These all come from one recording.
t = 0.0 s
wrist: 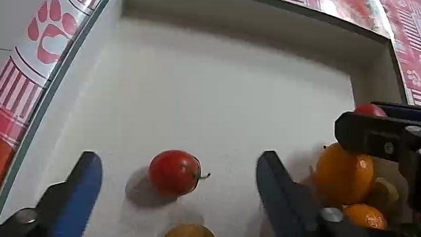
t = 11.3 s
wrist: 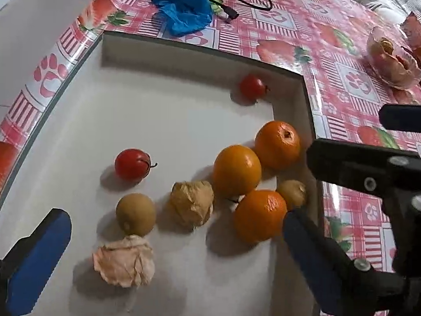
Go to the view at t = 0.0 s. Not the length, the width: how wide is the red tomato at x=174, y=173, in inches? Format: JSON {"result_in": 1.0}
